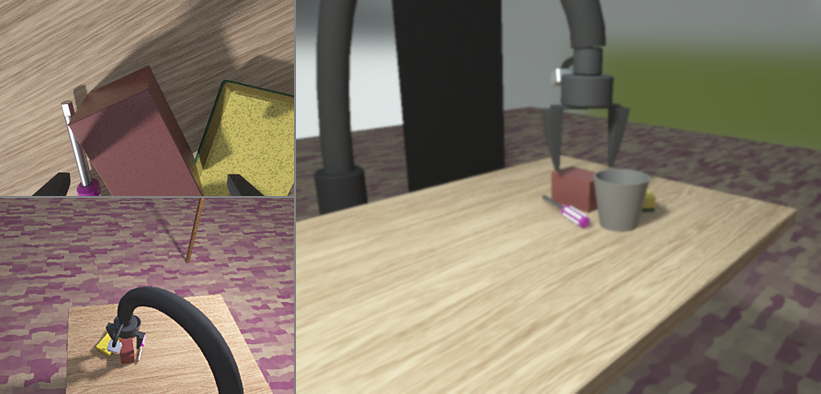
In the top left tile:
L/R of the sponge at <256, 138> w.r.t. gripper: right
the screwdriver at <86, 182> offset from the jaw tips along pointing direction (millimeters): 50
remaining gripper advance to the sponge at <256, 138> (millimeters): 34
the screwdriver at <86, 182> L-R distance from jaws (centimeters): 5 left
